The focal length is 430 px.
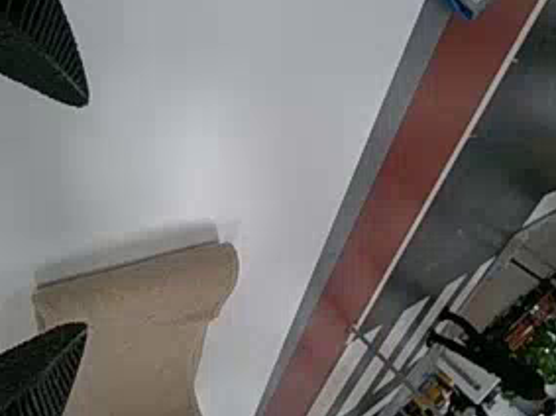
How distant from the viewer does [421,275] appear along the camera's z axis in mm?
4100

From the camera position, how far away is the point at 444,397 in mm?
7208

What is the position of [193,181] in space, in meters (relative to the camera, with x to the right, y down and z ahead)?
(-0.070, -0.022, 0.349)

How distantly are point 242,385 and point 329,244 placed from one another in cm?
182.5

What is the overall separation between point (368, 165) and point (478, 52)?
2.781 ft

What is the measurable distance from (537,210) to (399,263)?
358.4 centimetres

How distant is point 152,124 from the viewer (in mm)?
292

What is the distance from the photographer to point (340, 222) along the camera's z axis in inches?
94.26

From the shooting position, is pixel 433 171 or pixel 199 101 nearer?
pixel 199 101

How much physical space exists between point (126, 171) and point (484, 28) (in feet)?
7.79

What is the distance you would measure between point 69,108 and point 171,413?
15.83 inches

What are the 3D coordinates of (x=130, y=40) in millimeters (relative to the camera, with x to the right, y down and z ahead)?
(-88, -100, 249)

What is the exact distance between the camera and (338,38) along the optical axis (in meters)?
0.36

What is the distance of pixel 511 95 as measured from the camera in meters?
2.98

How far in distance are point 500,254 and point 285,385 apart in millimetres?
4018

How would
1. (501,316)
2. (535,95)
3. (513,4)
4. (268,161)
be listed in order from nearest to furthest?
1. (268,161)
2. (513,4)
3. (535,95)
4. (501,316)

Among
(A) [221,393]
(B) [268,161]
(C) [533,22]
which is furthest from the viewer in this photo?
(C) [533,22]

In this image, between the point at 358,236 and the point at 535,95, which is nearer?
the point at 358,236

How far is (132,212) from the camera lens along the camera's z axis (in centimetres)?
32.5

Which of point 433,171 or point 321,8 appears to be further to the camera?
point 433,171

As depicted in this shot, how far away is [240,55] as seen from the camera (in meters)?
0.31

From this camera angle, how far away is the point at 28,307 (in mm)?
310

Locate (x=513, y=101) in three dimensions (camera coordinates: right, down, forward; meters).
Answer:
(1.651, -0.752, 3.062)
